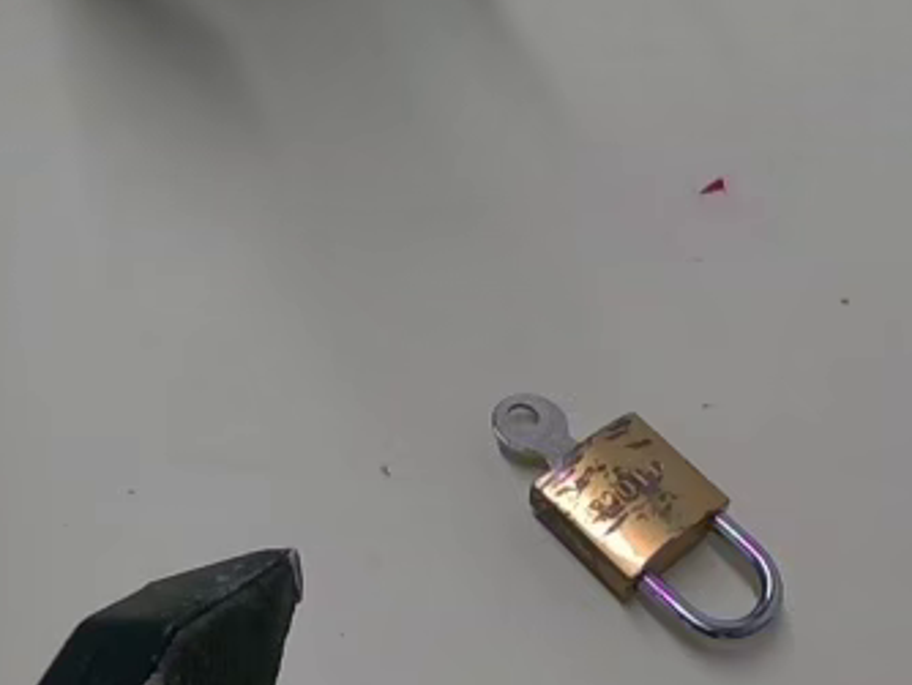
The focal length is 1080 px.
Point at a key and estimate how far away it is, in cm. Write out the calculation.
Location: (525, 424)
Edge pixels: (499, 446), (563, 415)
Apparent size = sqrt((563 - 499)^2 + (446 - 415)^2) = 71 px
Real size ≈ 1.2 cm
Distance from the camera = focal length * real size / apparent size = 1080 * 1.2 / 71 = 18.3 cm
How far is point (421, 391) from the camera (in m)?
0.186
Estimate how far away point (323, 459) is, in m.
0.177
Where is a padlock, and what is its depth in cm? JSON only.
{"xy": [632, 498], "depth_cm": 17.4}
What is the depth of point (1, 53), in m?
0.214
